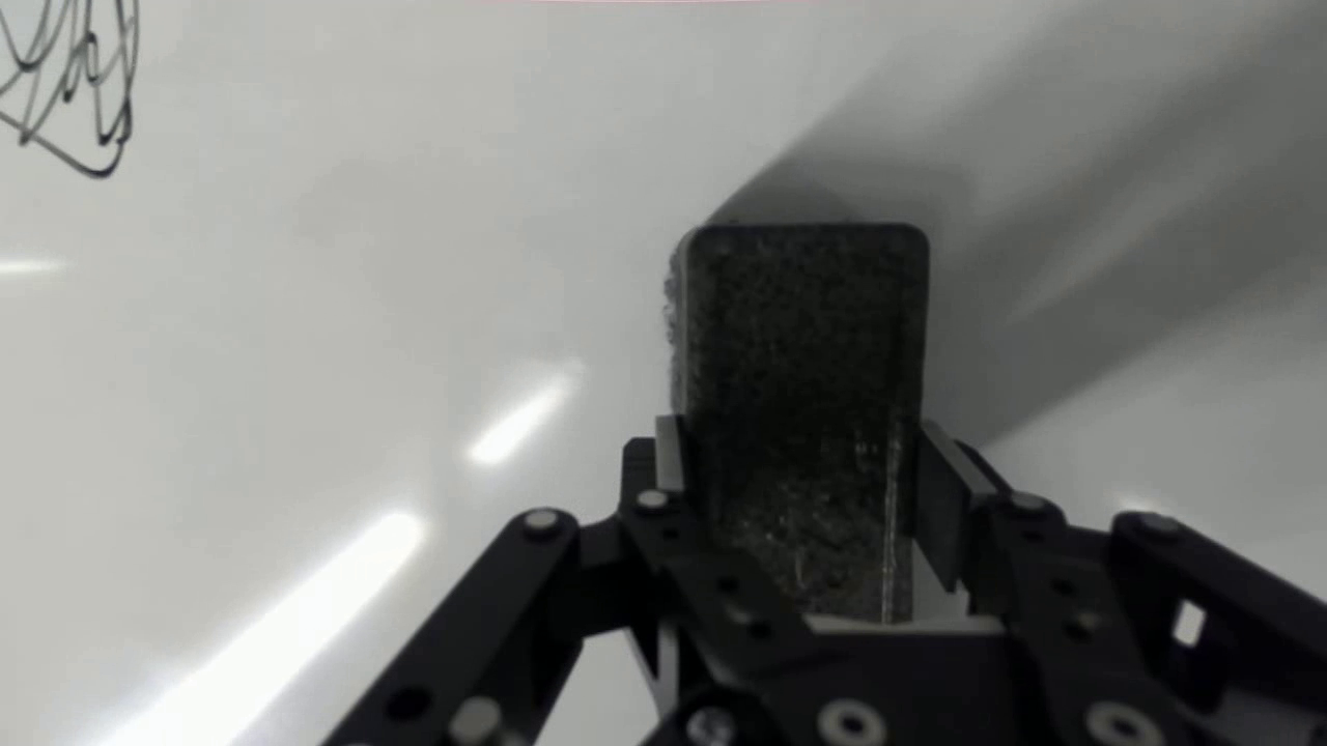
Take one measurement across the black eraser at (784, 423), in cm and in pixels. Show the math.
Actual size: about 4.9 cm
Edges: (682, 423), (918, 423)
Size in the image = 918 - 682 = 236 px
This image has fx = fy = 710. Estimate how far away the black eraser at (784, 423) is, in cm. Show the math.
Depth = focal length * actual size / size in the image = 710 * 4.9 / 236 = 14.7 cm
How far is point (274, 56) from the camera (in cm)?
18.0
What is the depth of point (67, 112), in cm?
18.9
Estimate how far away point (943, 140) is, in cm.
16.5
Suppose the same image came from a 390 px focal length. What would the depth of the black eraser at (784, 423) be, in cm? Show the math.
Depth = focal length * actual size / size in the image = 390 * 4.9 / 236 = 8.1 cm
